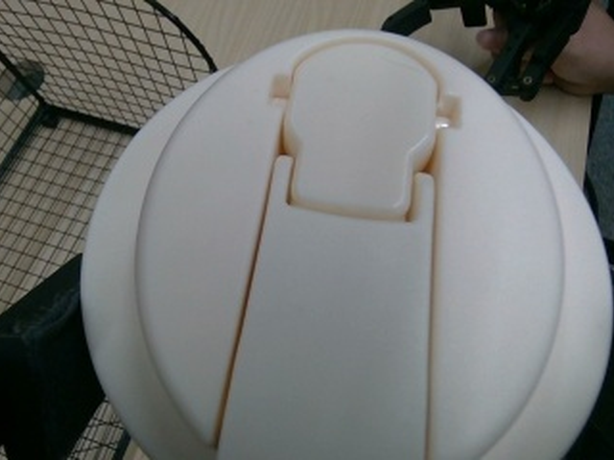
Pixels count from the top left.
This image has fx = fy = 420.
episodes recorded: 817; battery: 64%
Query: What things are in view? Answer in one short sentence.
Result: There is a round cream-white lid, a black wire mesh basket, black gripper parts, part of a hand and a wood-look surface.
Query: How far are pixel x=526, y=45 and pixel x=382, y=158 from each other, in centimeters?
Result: ~28.7cm
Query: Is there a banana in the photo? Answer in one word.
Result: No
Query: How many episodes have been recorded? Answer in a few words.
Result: 817 episodes
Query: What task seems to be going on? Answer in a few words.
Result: Handling a round, lidded container
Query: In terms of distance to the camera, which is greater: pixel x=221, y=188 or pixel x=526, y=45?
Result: pixel x=526, y=45
